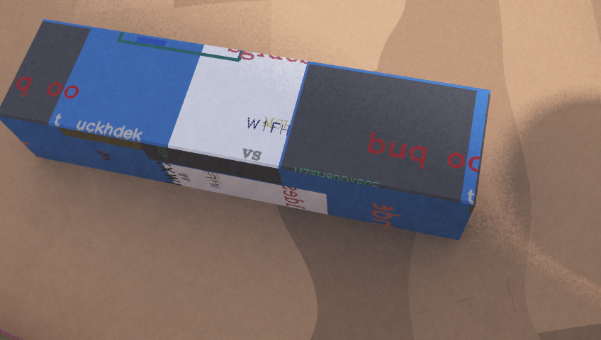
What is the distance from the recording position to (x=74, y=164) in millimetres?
274

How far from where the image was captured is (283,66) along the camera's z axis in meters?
0.244

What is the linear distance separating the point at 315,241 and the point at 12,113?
0.410ft

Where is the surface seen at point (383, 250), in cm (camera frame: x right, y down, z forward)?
(3.2, 3.1, 24.9)

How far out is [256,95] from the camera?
0.785ft

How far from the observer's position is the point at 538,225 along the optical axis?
0.816 ft

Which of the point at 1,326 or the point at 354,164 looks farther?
the point at 1,326

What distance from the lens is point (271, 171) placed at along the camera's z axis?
0.230 meters

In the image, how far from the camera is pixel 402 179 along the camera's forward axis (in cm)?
22.1

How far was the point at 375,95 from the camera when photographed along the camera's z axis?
236mm

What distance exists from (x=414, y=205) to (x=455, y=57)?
0.089m

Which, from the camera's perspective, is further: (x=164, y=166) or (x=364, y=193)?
(x=164, y=166)

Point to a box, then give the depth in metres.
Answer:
(253,125), 0.234 metres

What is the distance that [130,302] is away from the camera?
0.247m

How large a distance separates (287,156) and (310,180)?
0.012m

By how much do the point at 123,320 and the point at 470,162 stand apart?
0.141m

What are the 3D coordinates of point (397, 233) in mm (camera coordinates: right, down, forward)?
(38, 25, 251)
